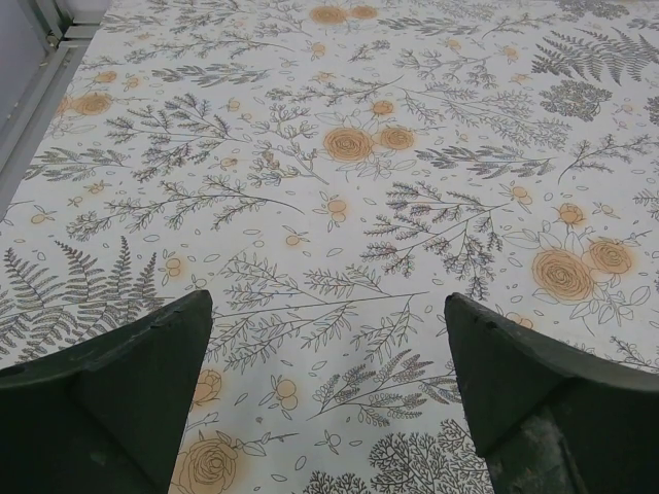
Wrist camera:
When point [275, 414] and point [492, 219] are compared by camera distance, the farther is point [492, 219].
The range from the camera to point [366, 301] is 25 cm.
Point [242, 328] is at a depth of 24 cm.
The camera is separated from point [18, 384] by 6 cm.
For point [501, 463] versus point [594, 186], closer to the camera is point [501, 463].
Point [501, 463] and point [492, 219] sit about 21 cm from each other.
